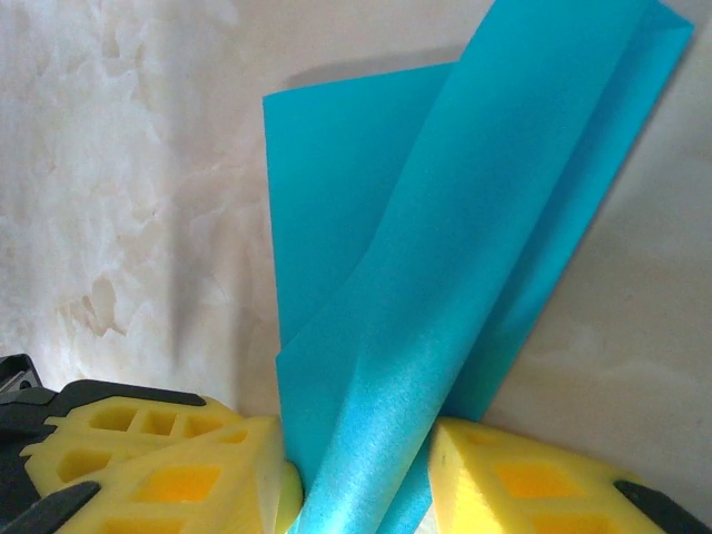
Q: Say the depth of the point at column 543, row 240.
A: Close to 0.072 meters.
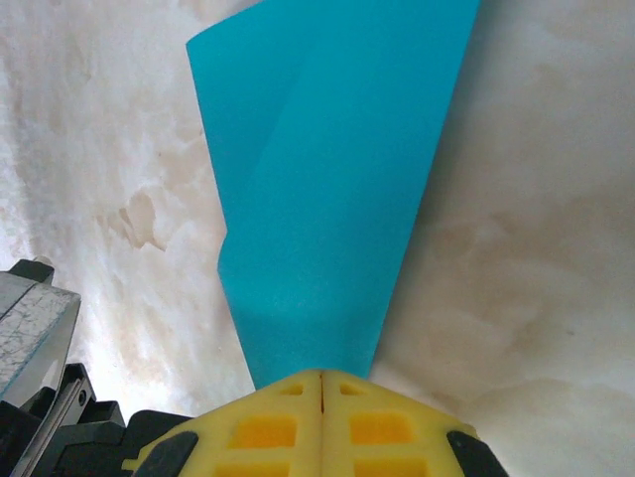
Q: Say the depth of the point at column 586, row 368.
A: Close to 0.069 meters.
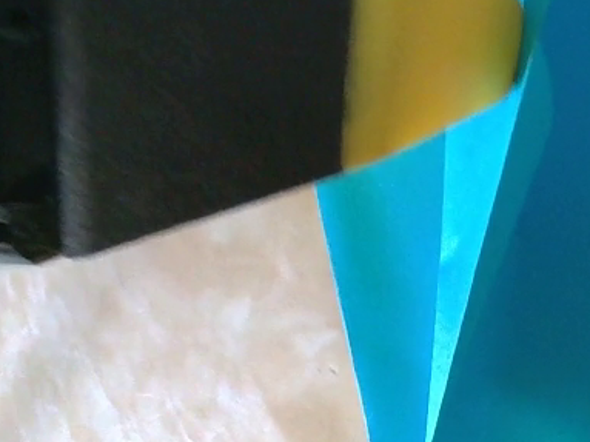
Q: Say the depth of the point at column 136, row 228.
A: Close to 0.074 meters.
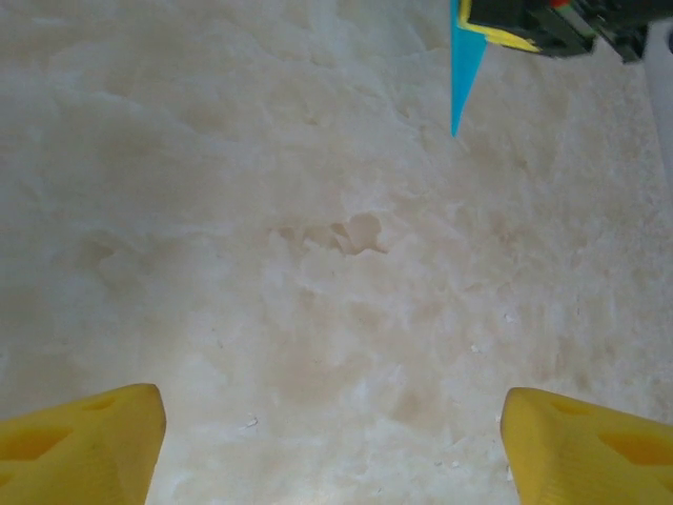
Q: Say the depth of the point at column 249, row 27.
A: Close to 0.248 meters.
